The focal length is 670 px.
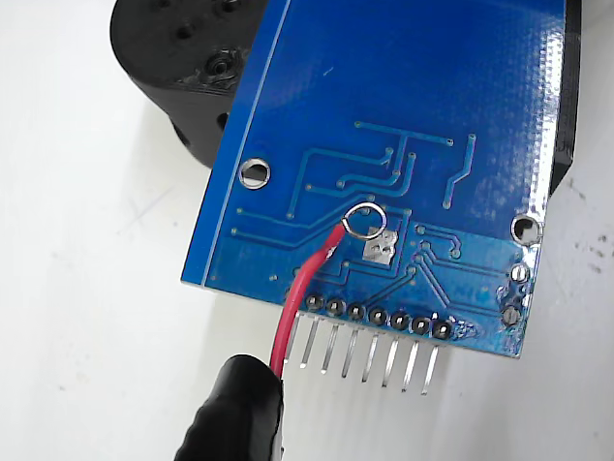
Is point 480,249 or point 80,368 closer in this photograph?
point 480,249

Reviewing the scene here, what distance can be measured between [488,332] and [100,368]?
0.16m

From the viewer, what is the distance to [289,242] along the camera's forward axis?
0.16 m

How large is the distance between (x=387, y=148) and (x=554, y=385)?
0.11m

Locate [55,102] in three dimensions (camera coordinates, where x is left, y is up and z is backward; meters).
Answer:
(0.116, 0.059, -0.281)

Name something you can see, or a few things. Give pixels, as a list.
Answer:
- red wire [292,303]
- ring terminal [364,219]

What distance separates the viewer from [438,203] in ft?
0.52

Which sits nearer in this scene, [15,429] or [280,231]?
[280,231]

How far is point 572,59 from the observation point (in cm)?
16.7

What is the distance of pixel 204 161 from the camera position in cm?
25.1

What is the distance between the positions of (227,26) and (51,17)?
0.524 ft

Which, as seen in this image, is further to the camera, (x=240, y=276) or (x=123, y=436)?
(x=123, y=436)

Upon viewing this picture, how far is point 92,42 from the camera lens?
0.29 m

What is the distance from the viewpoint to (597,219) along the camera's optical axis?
22.7 centimetres

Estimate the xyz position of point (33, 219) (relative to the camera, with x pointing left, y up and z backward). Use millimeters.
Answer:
(119, 5, -266)

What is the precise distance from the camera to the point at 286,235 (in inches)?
6.37

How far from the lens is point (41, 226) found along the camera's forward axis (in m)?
0.26
